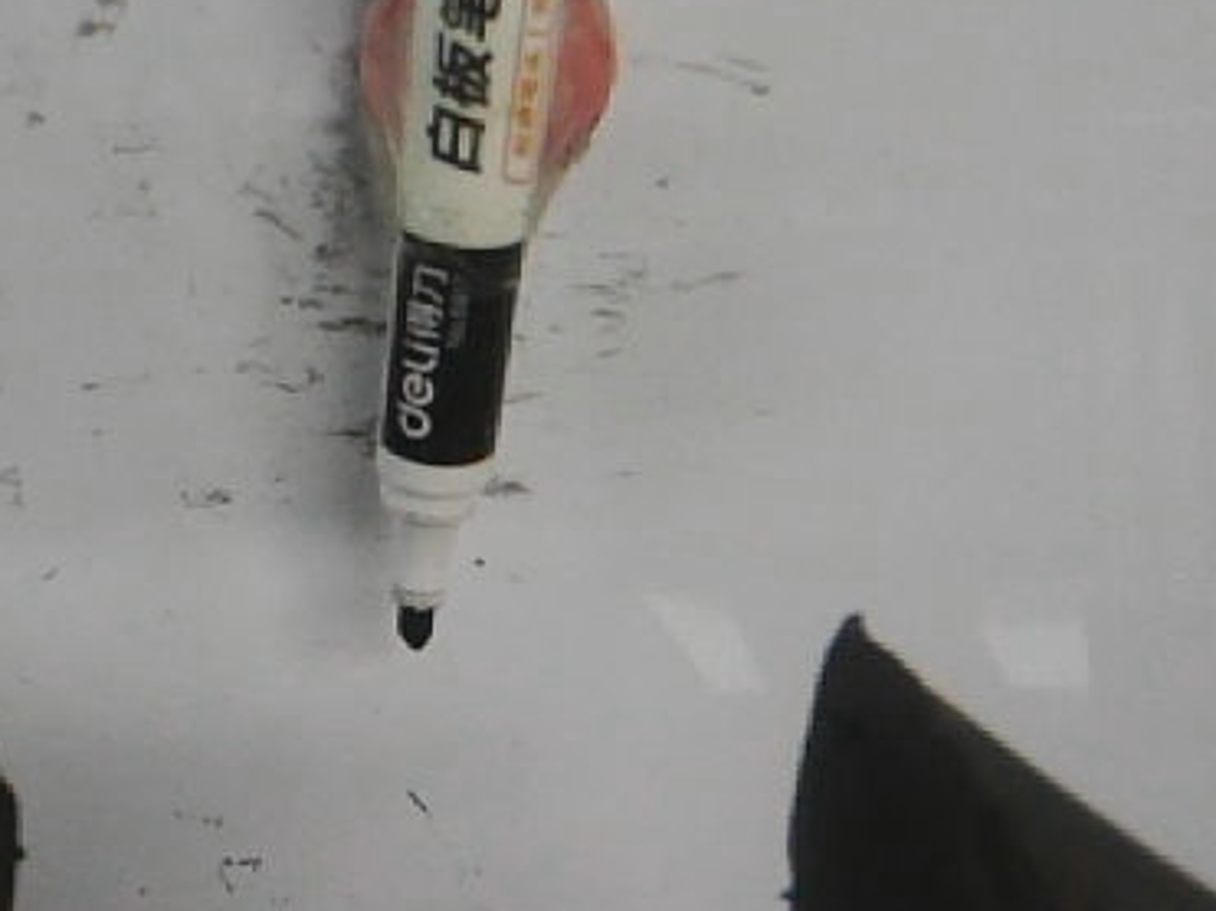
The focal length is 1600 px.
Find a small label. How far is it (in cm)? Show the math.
Position in the image: (453, 296)
Edge pixels: (393, 346), (507, 357)
Apparent size = √((507 − 393)² + (357 − 346)²) = 115 px
Real size ≈ 1.3 cm
Depth = focal length × real size / apparent size = 1600 × 1.3 / 115 = 18.1 cm
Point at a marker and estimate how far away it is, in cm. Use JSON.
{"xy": [490, 60], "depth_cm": 16.8}
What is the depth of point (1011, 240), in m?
0.20
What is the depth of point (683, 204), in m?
0.20
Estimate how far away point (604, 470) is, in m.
0.22
